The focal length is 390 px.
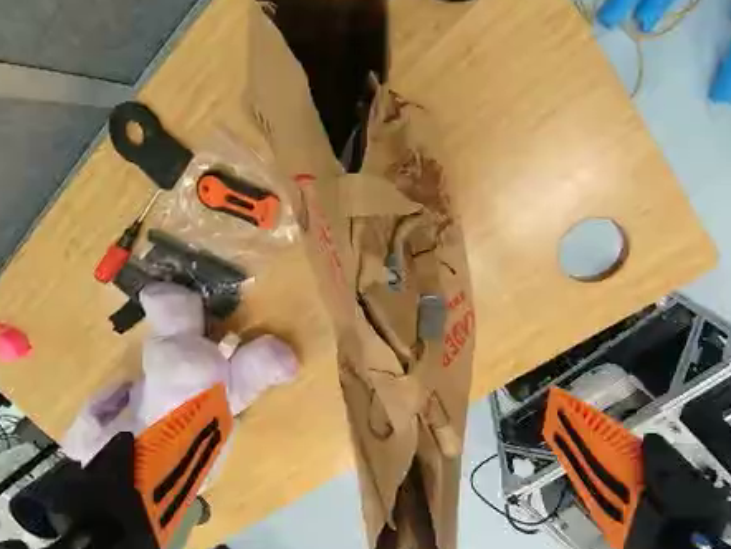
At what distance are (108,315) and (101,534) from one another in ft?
2.06

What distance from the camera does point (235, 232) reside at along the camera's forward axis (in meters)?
0.56

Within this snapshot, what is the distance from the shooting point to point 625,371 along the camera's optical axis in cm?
88.6

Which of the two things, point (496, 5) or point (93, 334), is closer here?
point (496, 5)

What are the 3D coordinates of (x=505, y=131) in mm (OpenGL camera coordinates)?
(161, 162, -460)

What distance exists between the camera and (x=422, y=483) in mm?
247

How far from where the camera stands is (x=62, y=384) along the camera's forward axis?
0.70m

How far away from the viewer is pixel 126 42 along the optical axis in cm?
49.4

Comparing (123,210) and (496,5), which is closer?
(496,5)

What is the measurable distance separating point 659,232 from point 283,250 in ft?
1.55

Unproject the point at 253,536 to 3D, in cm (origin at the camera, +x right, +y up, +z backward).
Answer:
(-52.1, -122.8, -176.5)

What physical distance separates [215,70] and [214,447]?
0.48 meters

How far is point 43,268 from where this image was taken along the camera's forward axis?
0.64m

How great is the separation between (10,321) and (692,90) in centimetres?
155.4

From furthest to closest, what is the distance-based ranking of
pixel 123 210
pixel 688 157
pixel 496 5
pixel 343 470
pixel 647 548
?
1. pixel 688 157
2. pixel 343 470
3. pixel 123 210
4. pixel 496 5
5. pixel 647 548

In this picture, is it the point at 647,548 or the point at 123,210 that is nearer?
the point at 647,548

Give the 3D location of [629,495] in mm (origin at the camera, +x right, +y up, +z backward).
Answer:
(80, -67, -109)

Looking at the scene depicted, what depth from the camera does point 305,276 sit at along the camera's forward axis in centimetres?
55.7

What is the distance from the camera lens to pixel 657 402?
0.67 meters

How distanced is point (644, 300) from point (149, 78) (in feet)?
2.32

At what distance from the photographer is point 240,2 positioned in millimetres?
476

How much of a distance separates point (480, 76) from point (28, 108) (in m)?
0.50

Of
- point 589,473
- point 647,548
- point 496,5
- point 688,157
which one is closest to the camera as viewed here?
point 647,548
